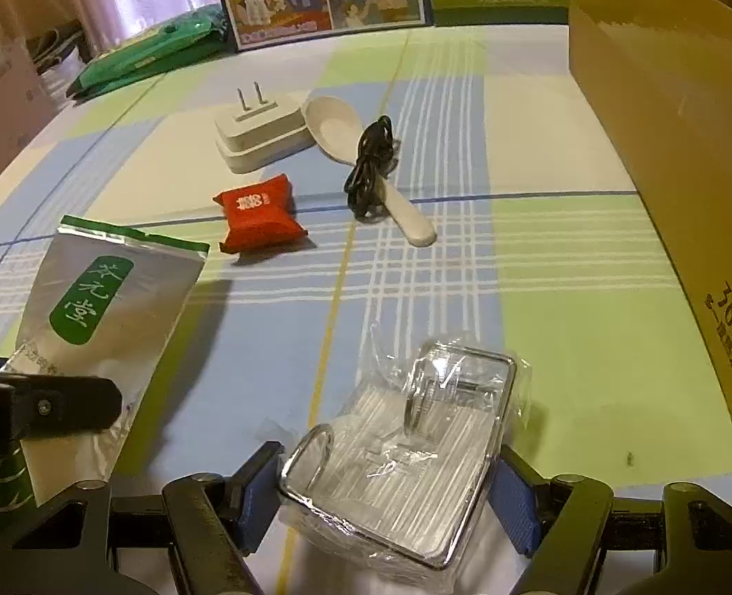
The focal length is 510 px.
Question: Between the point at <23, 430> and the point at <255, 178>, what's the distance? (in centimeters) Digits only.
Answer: 25.2

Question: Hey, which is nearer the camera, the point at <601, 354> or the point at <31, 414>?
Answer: point at <31, 414>

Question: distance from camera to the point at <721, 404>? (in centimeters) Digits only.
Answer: 16.9

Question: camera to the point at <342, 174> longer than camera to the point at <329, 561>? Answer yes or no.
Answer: yes

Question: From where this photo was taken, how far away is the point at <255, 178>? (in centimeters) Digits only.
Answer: 34.0

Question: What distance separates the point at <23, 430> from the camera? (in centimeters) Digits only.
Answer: 11.7

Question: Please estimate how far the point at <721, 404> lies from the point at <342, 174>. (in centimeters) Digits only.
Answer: 24.9

